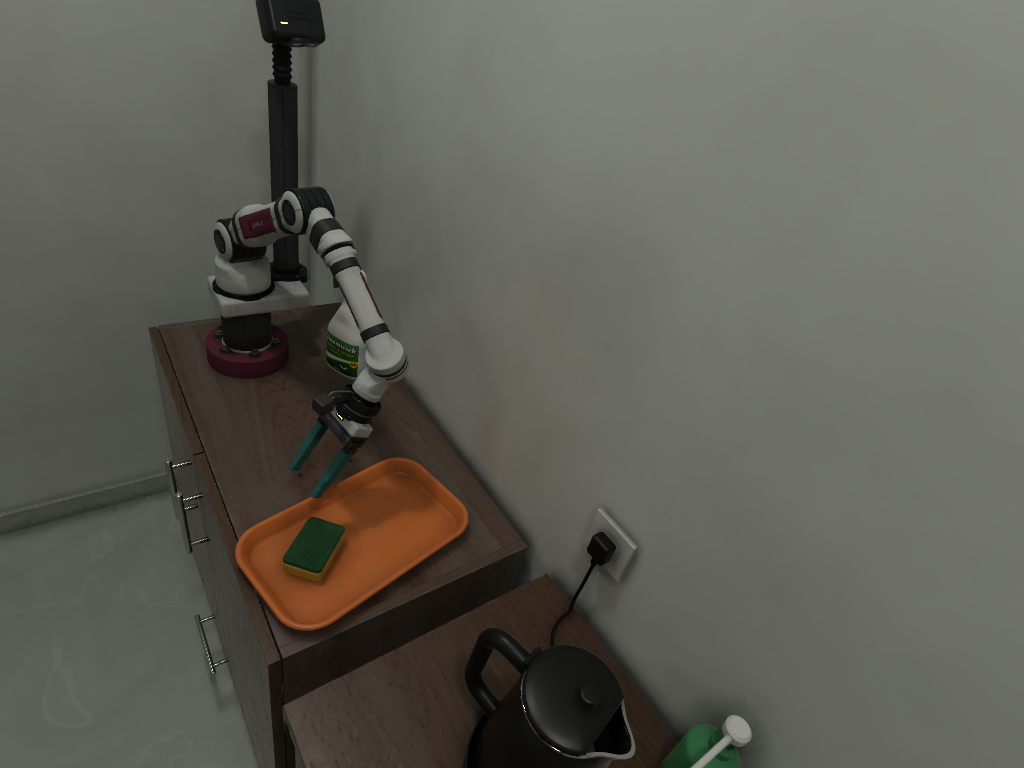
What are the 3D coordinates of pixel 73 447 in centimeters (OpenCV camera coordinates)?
(-128.5, 18.6, 168.9)

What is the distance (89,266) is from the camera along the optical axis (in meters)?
1.435

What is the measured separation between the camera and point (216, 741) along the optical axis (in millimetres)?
1416

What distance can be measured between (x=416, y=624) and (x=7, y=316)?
1.275 meters

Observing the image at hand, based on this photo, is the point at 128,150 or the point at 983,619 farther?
the point at 128,150

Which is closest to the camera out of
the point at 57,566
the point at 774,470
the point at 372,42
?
the point at 774,470

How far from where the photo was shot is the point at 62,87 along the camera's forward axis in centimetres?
121.0

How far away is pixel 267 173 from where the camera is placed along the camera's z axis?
5.062 feet

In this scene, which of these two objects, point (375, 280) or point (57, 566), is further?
point (57, 566)

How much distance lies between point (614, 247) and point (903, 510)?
0.437 metres

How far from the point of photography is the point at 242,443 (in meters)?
1.113

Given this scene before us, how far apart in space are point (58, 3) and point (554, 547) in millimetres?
1422

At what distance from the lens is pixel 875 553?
56.6cm

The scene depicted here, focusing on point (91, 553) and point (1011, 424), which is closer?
point (1011, 424)

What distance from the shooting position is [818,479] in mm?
598

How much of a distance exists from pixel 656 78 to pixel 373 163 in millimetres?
797

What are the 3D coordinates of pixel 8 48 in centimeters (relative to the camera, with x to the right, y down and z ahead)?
(-98.9, -65.9, 113.2)

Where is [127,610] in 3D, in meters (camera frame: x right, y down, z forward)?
(-1.079, 0.636, 1.618)

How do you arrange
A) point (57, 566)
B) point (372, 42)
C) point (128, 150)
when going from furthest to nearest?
point (57, 566)
point (128, 150)
point (372, 42)

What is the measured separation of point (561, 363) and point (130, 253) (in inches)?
48.59

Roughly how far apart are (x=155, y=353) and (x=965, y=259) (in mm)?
1451

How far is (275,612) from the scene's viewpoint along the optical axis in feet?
2.749

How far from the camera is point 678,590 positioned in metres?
0.791
